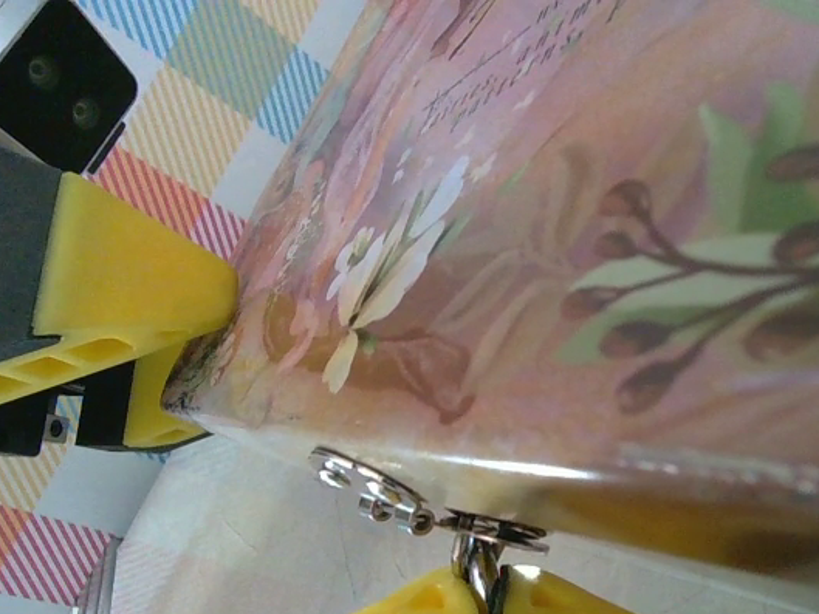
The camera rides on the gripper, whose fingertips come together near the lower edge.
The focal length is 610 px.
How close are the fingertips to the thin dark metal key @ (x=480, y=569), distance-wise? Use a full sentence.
The separation between the fingertips and the thin dark metal key @ (x=480, y=569) measures 1.1 cm.
